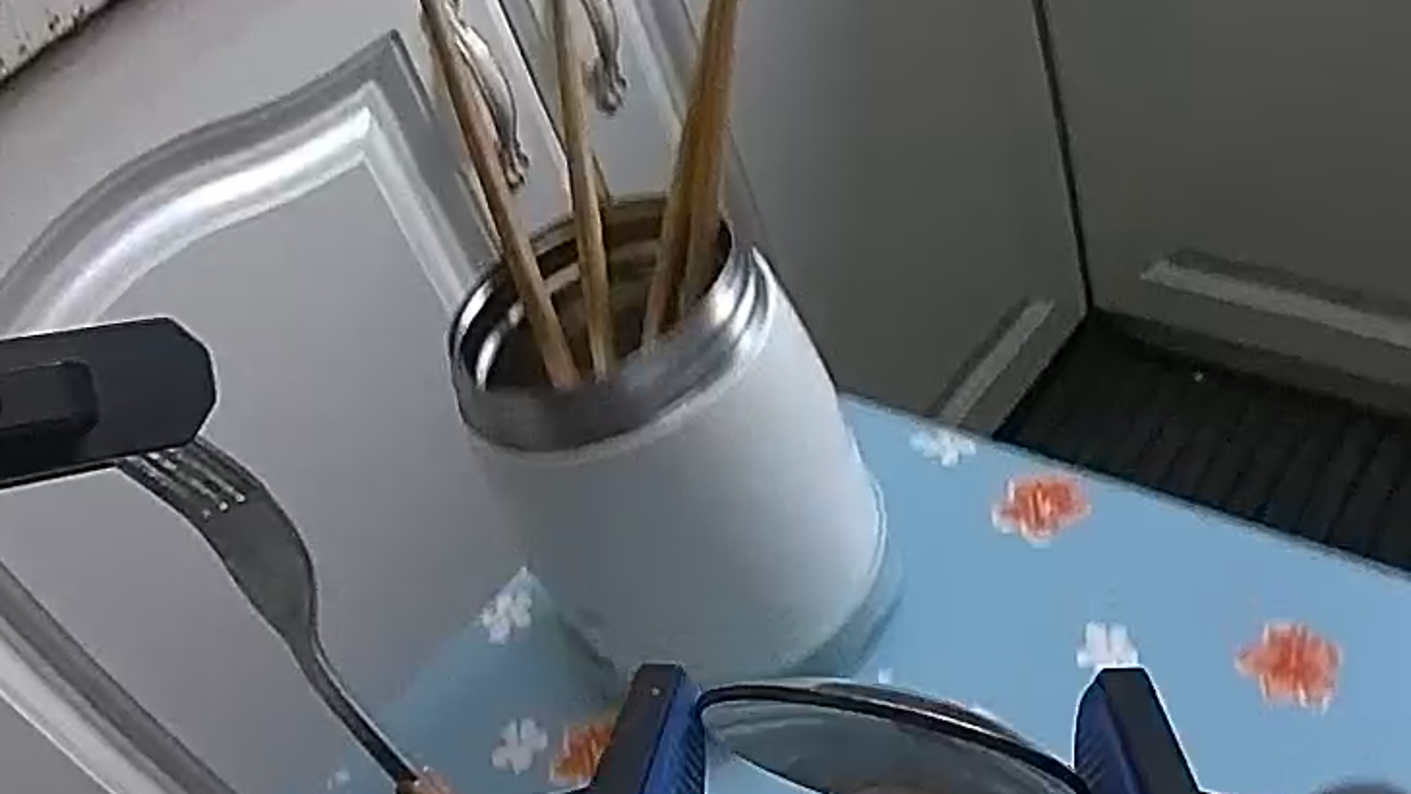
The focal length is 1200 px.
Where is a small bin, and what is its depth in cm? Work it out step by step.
Position in the image: (690, 498)
Edges: (522, 539), (835, 385)
Apparent size = √((835 - 522)² + (539 - 385)²) = 349 px
True size ≈ 9.1 cm
Distance from the camera = focal length · true size / apparent size = 1200 · 9.1 / 349 = 31.3 cm
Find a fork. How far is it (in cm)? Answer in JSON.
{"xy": [250, 533], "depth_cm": 16.7}
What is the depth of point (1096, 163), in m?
1.00
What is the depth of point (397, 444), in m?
0.56
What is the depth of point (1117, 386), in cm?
111.0
